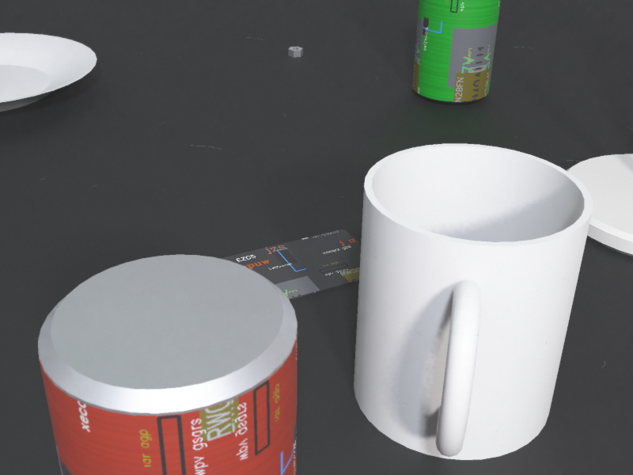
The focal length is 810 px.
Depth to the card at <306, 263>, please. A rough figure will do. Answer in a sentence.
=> I'd say 47 centimetres.
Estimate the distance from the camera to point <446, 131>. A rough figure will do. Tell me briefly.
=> Close to 64 centimetres.
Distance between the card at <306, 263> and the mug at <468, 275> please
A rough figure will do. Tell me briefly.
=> Estimated: 18 centimetres.
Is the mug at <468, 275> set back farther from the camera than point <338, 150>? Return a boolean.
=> False
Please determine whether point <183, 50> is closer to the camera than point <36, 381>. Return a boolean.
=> False
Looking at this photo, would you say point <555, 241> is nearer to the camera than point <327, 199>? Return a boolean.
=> True
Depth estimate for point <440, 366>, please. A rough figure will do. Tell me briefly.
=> About 32 centimetres from the camera.
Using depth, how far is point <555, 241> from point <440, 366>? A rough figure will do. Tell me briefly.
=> Approximately 7 centimetres.
